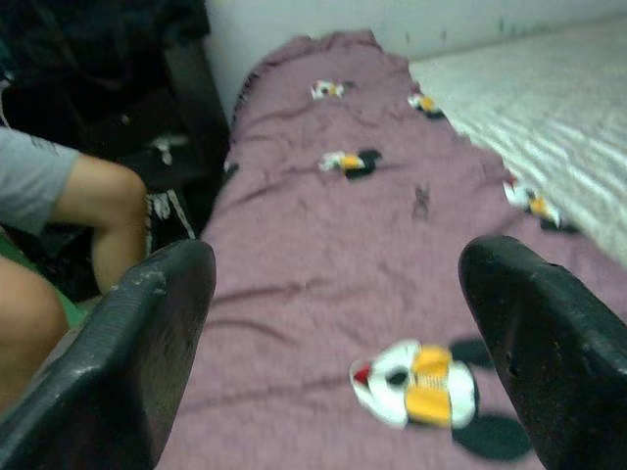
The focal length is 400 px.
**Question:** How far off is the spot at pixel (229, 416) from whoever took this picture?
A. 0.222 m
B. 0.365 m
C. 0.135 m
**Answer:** B

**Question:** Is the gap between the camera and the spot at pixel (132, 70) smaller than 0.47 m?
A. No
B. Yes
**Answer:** A

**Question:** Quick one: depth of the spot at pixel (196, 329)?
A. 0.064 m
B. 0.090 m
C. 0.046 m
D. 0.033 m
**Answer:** B

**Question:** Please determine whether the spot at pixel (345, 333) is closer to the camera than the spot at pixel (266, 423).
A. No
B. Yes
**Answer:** A

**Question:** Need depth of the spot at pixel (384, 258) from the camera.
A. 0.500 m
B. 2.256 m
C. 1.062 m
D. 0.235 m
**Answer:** A

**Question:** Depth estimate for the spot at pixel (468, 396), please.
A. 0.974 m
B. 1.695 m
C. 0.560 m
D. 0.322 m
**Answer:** D

